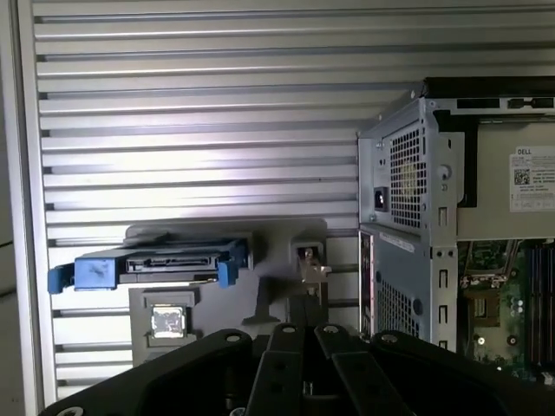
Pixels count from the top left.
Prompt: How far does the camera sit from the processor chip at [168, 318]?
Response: 14 inches

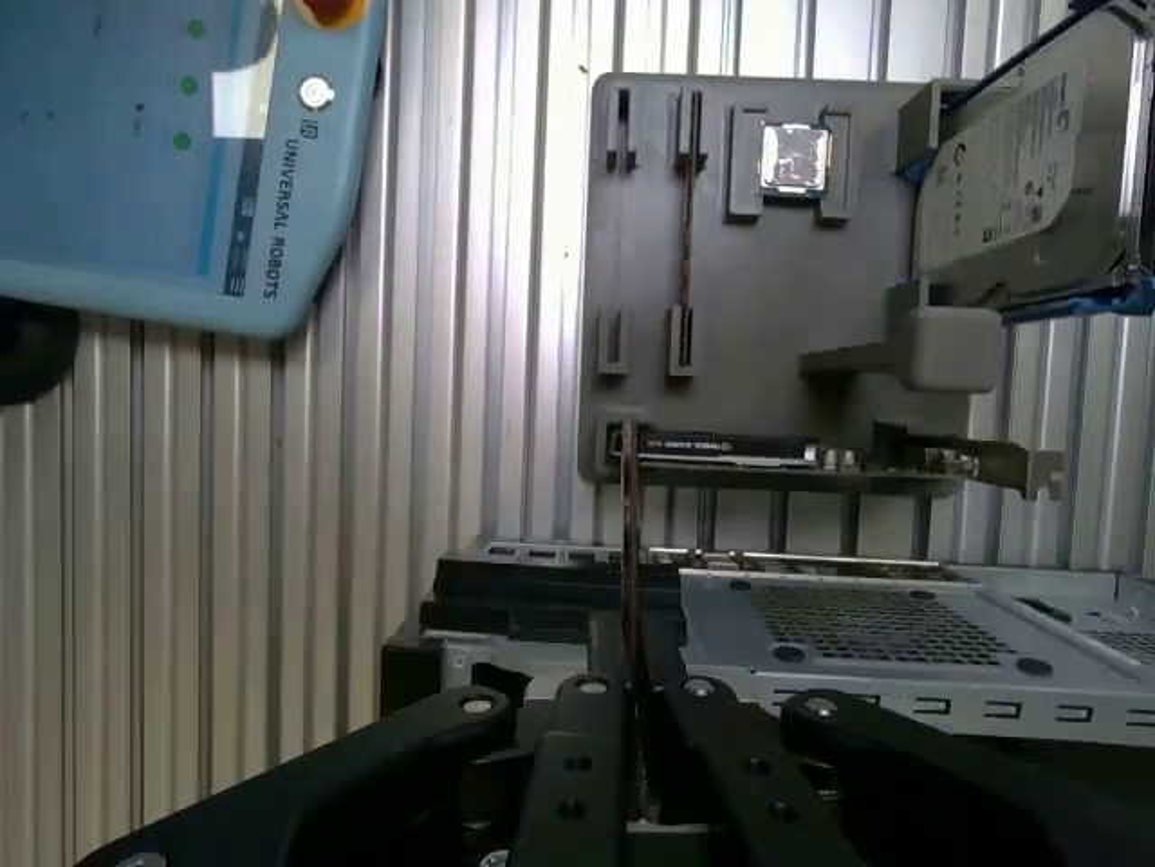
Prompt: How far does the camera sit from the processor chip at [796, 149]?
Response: 14 inches

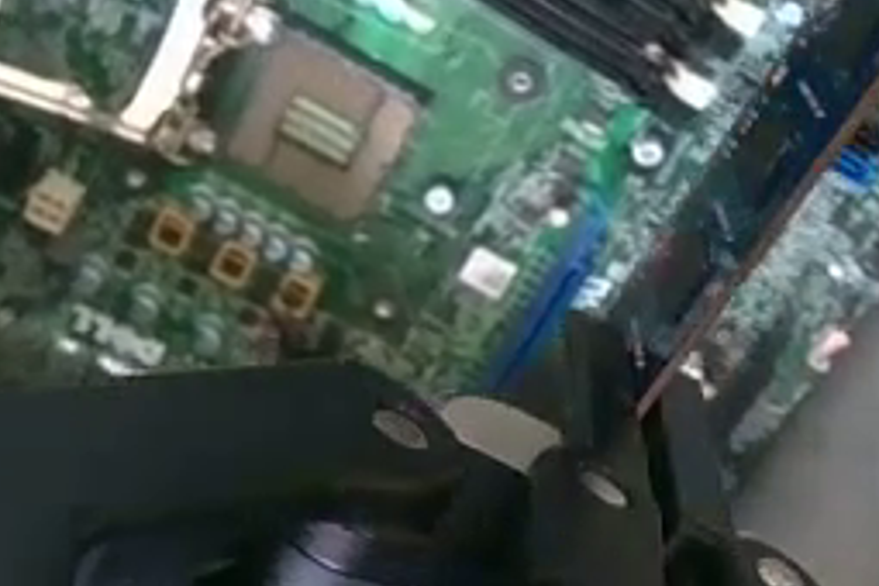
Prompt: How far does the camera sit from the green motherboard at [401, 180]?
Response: 14 inches

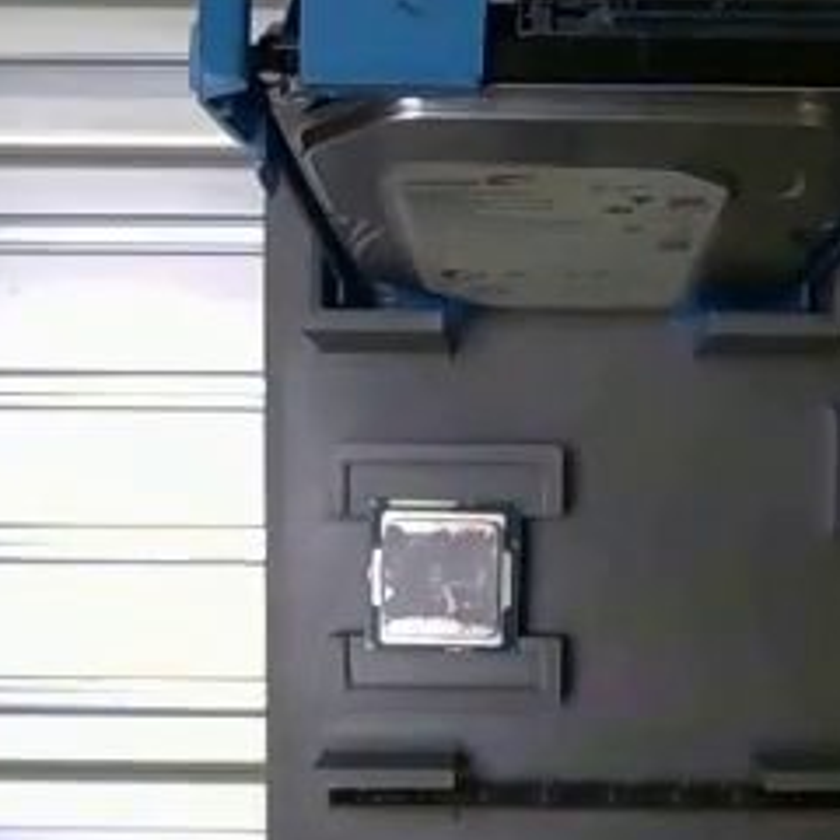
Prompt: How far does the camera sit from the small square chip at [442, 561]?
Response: 13 inches

